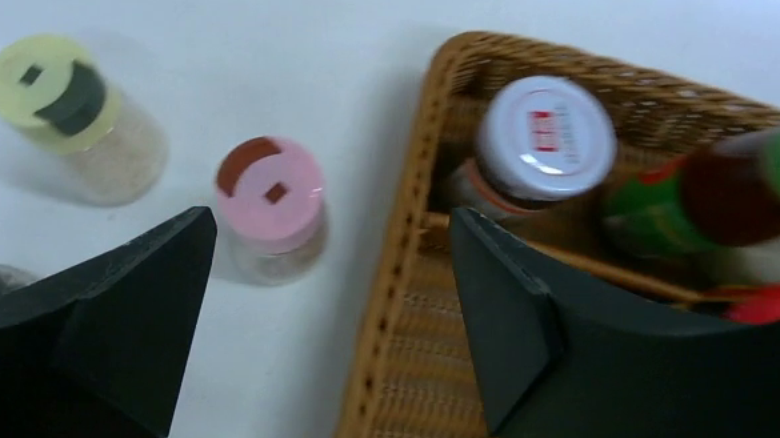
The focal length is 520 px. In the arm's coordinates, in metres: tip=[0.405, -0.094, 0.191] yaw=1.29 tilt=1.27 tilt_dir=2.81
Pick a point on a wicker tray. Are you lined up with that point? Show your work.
Wicker tray: at (411, 414)
Where the gripper would land if it went straight down: (299, 297)
Offset right in the picture ≈ 0.063 m
Offset up in the picture ≈ -0.064 m
Picture right, in the arm's axes = (cos(yaw), sin(yaw)) = (cos(1.29), sin(1.29)) = (0.277, 0.961)
Picture up, in the arm's axes = (-sin(yaw), cos(yaw)) = (-0.961, 0.277)
Move = offset right × picture right + offset up × picture up = 0.063 × (0.277, 0.961) + (-0.064) × (-0.961, 0.277) = (0.079, 0.043) m
Goal = tip + move = (0.405, -0.094) + (0.079, 0.043) = (0.484, -0.051) m
Distance to move = √(0.079² + 0.043²) = 0.090 m
Lined up (within 0.02 m)? 0.090 ≥ 0.02, so no
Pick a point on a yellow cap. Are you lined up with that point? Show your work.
Yellow cap: at (43, 84)
Where the gripper would land if it went straight down: (299, 297)
Offset right in the picture ≈ -0.121 m
Offset up in the picture ≈ 0.076 m
Picture right, in the arm's axes = (cos(yaw), sin(yaw)) = (cos(1.29), sin(1.29)) = (0.277, 0.961)
Picture up, in the arm's axes = (-sin(yaw), cos(yaw)) = (-0.961, 0.277)
Move = offset right × picture right + offset up × picture up = -0.121 × (0.277, 0.961) + 0.076 × (-0.961, 0.277) = (-0.107, -0.095) m
Goal = tip + move = (0.405, -0.094) + (-0.107, -0.095) = (0.298, -0.189) m
Distance to move = √((-0.107)² + (-0.095)²) = 0.143 m
Lined up (within 0.02 m)? 0.143 ≥ 0.02, so no
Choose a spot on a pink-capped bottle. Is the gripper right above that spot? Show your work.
Pink-capped bottle: at (268, 184)
Where the gripper would land if it went straight down: (299, 297)
Offset right in the picture ≈ -0.020 m
Offset up in the picture ≈ 0.034 m
Picture right, in the arm's axes = (cos(yaw), sin(yaw)) = (cos(1.29), sin(1.29)) = (0.277, 0.961)
Picture up, in the arm's axes = (-sin(yaw), cos(yaw)) = (-0.961, 0.277)
Move = offset right × picture right + offset up × picture up = -0.020 × (0.277, 0.961) + 0.034 × (-0.961, 0.277) = (-0.038, -0.010) m
Goal = tip + move = (0.405, -0.094) + (-0.038, -0.010) = (0.367, -0.104) m
Distance to move = √((-0.038)² + (-0.010)²) = 0.039 m
Lined up (within 0.02 m)? 0.039 ≥ 0.02, so no
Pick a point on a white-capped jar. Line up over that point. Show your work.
White-capped jar: at (547, 141)
Where the gripper would land if it went straight down: (299, 297)
Offset right in the picture ≈ 0.109 m
Offset up in the picture ≈ 0.059 m
Picture right, in the arm's axes = (cos(yaw), sin(yaw)) = (cos(1.29), sin(1.29)) = (0.277, 0.961)
Picture up, in the arm's axes = (-sin(yaw), cos(yaw)) = (-0.961, 0.277)
Move = offset right × picture right + offset up × picture up = 0.109 × (0.277, 0.961) + 0.059 × (-0.961, 0.277) = (-0.027, 0.121) m
Goal = tip + move = (0.405, -0.094) + (-0.027, 0.121) = (0.378, 0.027) m
Distance to move = √((-0.027)² + 0.121²) = 0.124 m
Lined up before the move (within 0.02 m)? 0.124 ≥ 0.02, so no
